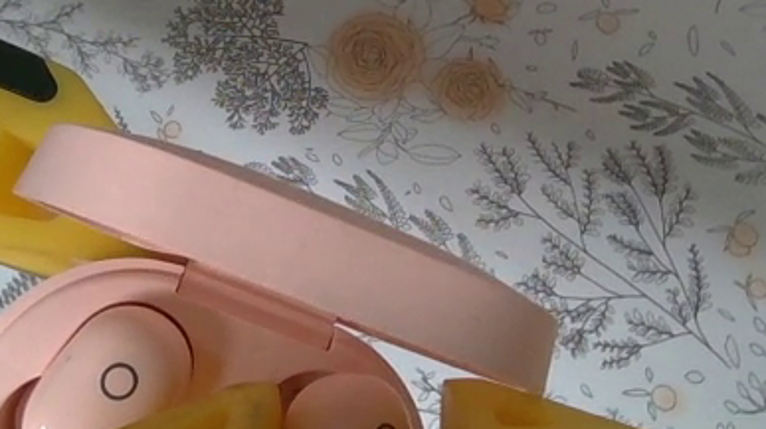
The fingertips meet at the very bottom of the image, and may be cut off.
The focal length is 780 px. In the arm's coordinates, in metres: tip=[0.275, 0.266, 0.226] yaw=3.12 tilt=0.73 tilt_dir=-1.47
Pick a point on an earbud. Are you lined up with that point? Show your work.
Earbud: at (121, 368)
Where the gripper would land if it went straight down: (359, 416)
Gap right in the image ≈ -0.025 m
Gap up in the image ≈ 0.006 m
Image right, in the arm's axes = (cos(yaw), sin(yaw)) = (cos(3.12), sin(3.12)) = (-1.000, 0.022)
Image up, in the arm's axes = (-sin(yaw), cos(yaw)) = (-0.022, -1.000)
Move = gap right × image right + gap up × image up = -0.025 × (-1.000, 0.022) + 0.006 × (-0.022, -1.000) = (0.025, -0.007) m
New position = tip + move = (0.275, 0.266) + (0.025, -0.007) = (0.300, 0.259) m
Distance to move = √(0.025² + (-0.007)²) = 0.026 m
Lined up (within 0.02 m)? 0.026 ≥ 0.02, so no
